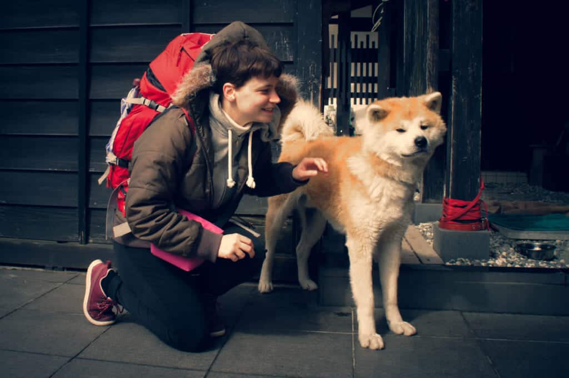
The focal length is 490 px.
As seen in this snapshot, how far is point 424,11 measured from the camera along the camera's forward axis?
335 cm

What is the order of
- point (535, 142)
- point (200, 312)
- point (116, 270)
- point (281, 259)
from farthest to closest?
point (535, 142) → point (281, 259) → point (116, 270) → point (200, 312)

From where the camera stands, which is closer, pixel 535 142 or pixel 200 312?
pixel 200 312

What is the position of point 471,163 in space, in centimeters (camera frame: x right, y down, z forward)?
(120, -16, 317)

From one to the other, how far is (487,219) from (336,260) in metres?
1.07

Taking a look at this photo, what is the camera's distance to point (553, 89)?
23.4 feet

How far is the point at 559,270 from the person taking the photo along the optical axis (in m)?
2.93

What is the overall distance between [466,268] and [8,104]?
350 cm

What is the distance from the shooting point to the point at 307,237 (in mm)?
3350

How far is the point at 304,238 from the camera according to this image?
11.0 ft

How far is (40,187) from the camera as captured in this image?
380 cm

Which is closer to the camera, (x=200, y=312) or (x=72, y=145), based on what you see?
(x=200, y=312)

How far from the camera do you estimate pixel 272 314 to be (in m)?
2.96

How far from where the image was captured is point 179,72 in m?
2.44

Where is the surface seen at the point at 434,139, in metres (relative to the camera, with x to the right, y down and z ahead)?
(0.75, -0.25, 2.48)

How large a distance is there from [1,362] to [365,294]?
1784mm

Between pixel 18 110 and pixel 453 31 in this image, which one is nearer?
pixel 453 31

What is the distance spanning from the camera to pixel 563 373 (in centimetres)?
226

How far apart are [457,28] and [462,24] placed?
37mm

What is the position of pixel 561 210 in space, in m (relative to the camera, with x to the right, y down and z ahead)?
(2.62, 0.21, 4.68)

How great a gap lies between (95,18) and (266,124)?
6.16ft

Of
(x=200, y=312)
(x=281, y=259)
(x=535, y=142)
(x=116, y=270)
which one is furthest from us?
(x=535, y=142)

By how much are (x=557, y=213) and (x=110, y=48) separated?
408 cm
